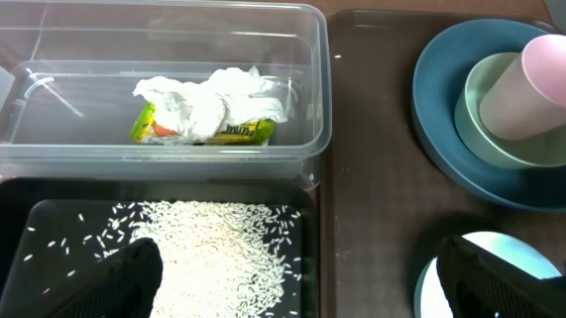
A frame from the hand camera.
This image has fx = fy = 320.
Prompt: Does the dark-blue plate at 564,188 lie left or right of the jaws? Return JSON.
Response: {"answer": "right"}

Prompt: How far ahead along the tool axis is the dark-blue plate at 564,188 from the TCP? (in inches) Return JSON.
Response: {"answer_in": 6.7}

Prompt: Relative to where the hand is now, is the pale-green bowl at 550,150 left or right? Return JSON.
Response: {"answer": "right"}

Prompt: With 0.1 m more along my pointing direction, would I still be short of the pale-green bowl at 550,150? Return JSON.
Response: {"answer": true}

